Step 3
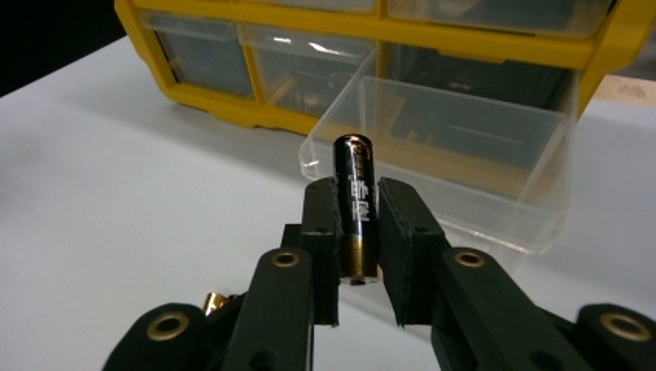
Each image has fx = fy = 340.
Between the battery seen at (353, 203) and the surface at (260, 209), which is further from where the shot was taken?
The surface at (260, 209)
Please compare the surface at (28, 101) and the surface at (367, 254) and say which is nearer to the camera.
The surface at (367, 254)
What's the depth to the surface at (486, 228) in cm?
15.7 cm
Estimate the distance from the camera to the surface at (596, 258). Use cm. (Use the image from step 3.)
22.1 cm
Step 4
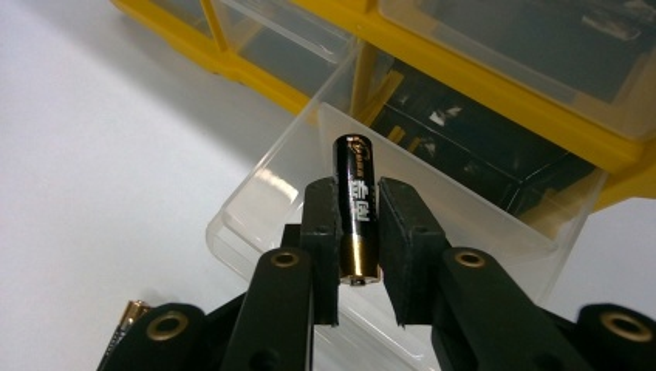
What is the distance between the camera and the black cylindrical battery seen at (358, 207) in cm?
10.6 cm
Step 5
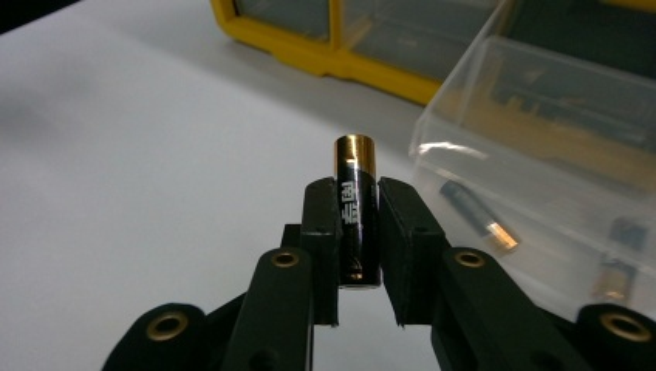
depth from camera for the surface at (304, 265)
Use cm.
6.9 cm
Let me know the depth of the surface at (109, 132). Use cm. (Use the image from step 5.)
28.0 cm
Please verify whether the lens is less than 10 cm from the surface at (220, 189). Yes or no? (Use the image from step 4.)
No
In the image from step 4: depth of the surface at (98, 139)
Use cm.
26.0 cm
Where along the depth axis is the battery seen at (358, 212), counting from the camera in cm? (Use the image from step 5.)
9.7 cm
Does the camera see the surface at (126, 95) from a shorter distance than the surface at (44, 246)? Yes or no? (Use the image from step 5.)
No
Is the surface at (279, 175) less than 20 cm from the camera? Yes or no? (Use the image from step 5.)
No
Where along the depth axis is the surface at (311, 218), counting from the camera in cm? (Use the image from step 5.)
8.2 cm
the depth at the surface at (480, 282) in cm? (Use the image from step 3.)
6.4 cm
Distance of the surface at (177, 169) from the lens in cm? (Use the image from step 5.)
25.1 cm
